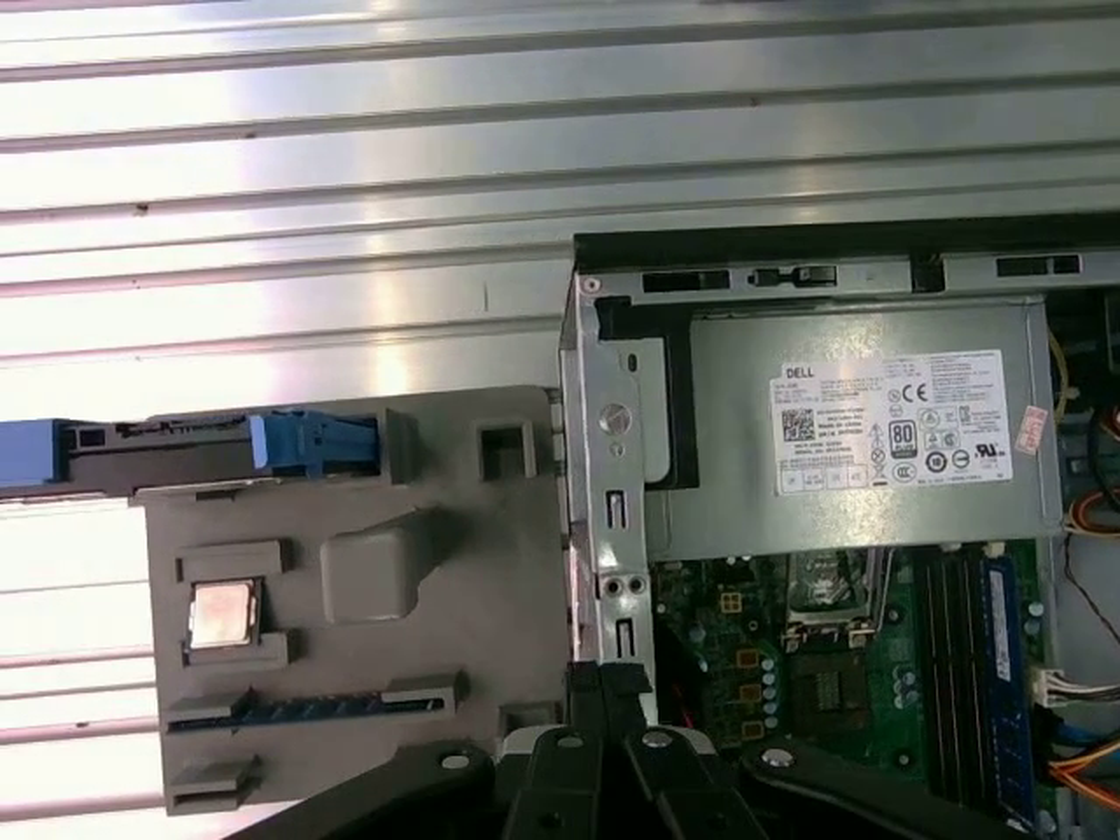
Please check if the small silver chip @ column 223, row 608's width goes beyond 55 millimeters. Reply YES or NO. NO.
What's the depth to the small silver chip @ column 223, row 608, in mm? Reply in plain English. Somewhere near 355 millimeters.
